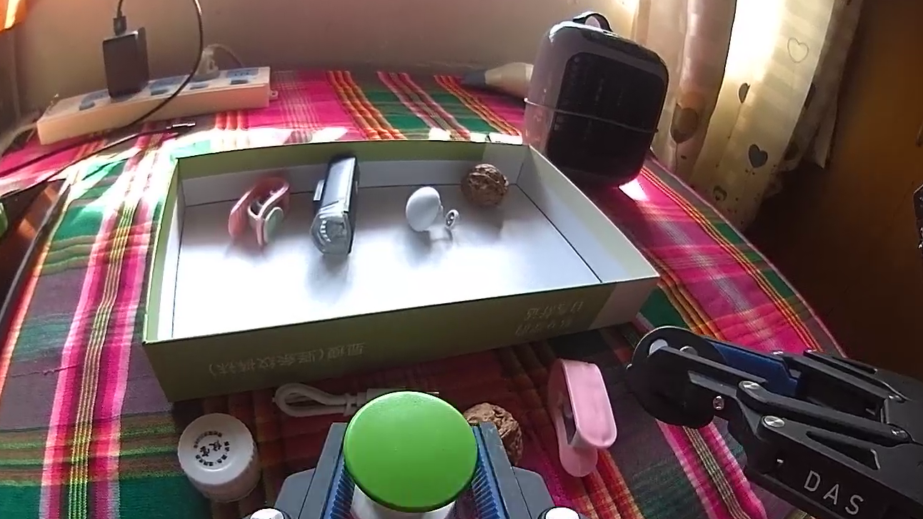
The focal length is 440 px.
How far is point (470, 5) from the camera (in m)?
0.498
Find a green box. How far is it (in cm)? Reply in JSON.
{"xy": [341, 338], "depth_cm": 16.1}
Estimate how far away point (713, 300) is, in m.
0.269
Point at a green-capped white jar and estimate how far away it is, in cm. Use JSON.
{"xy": [409, 460], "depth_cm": 10.1}
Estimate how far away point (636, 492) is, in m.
0.161
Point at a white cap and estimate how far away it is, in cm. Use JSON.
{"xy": [218, 454], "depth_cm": 13.0}
